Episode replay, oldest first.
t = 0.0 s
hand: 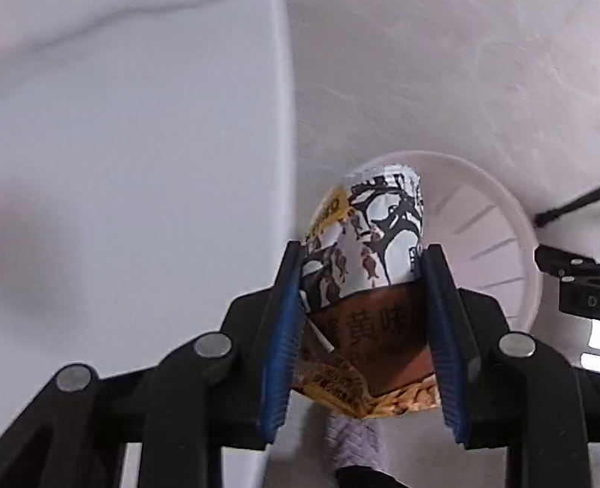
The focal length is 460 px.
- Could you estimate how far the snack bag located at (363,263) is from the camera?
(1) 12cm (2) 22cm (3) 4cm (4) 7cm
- 1
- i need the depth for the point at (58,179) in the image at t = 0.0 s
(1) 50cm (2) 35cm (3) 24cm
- 3
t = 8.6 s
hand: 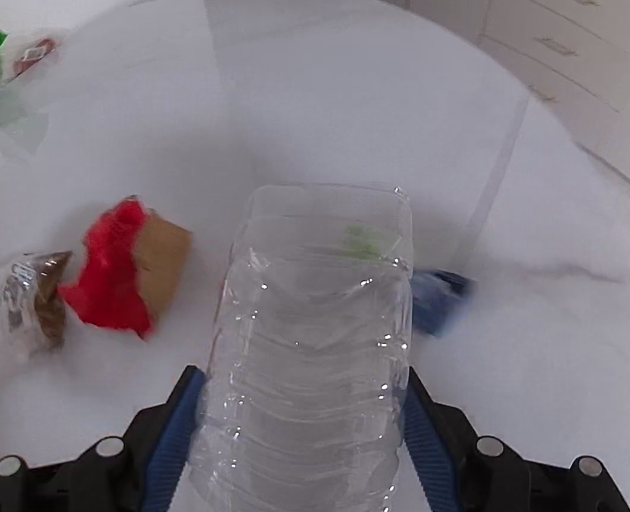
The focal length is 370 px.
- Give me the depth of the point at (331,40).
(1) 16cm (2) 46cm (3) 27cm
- 2
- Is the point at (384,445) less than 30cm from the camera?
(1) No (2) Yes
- 2
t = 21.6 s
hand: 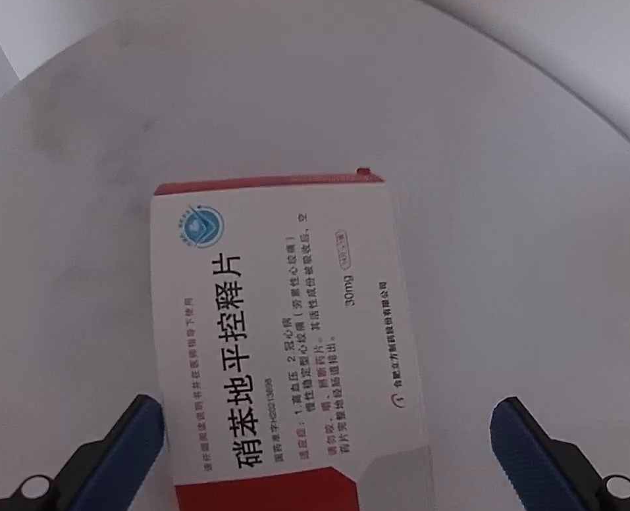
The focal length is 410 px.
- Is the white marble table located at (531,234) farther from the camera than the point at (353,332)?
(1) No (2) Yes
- 2
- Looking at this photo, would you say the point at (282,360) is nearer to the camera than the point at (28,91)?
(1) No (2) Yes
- 2
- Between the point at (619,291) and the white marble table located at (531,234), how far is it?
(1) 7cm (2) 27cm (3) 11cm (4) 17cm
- 1
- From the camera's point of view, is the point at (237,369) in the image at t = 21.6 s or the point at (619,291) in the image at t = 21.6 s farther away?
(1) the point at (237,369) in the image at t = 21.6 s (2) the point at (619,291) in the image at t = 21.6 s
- 2
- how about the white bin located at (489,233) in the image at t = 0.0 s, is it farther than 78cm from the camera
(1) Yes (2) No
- 2
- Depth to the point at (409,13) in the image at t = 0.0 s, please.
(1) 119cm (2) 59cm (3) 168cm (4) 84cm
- 1
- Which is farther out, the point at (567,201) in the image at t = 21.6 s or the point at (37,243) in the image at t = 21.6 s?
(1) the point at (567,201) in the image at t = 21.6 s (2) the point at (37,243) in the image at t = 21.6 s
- 1
